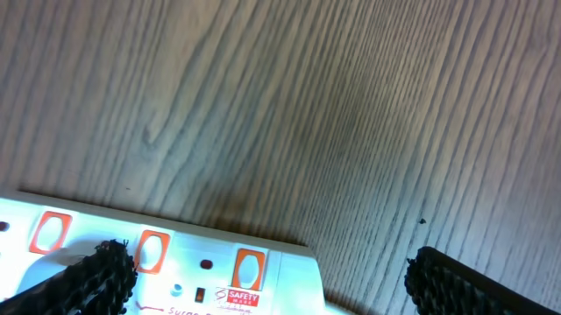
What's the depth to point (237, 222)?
7.1 inches.
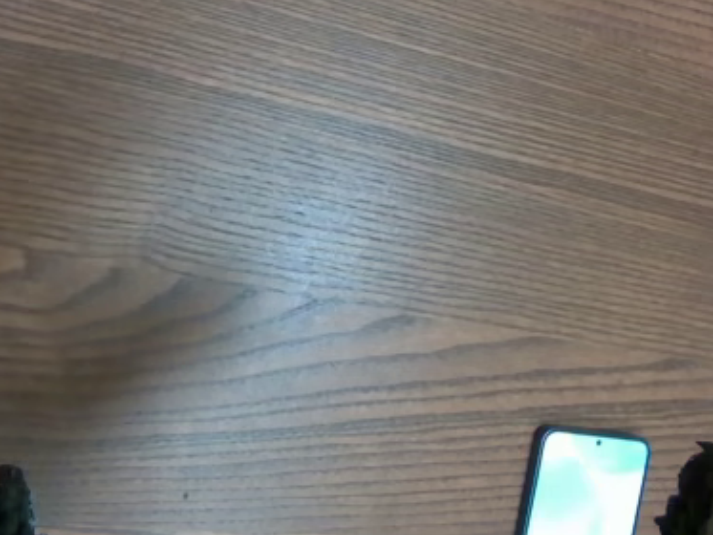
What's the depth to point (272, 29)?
11.7 inches.
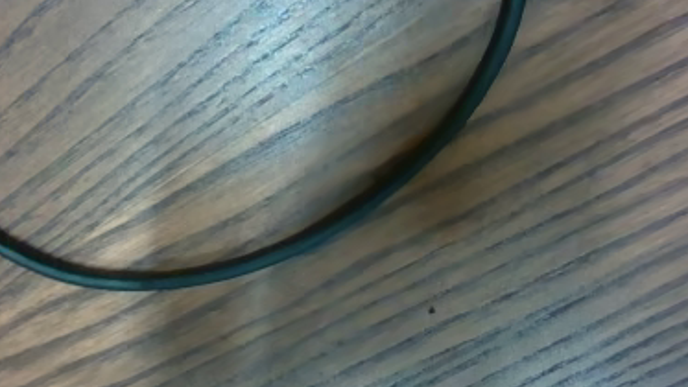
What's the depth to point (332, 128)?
5.5 inches.
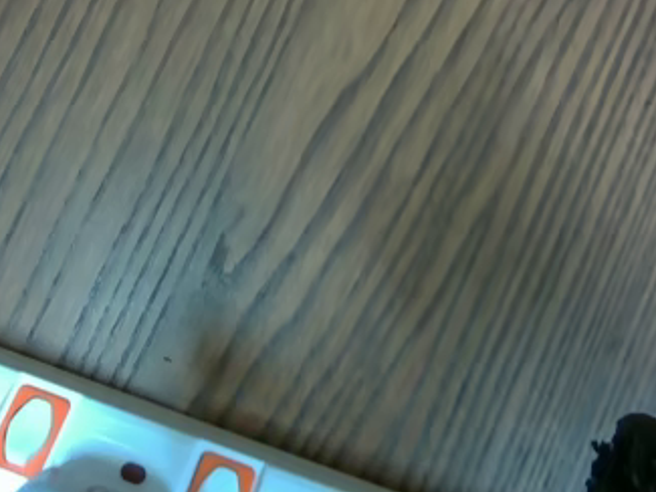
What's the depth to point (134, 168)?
8.1 inches.
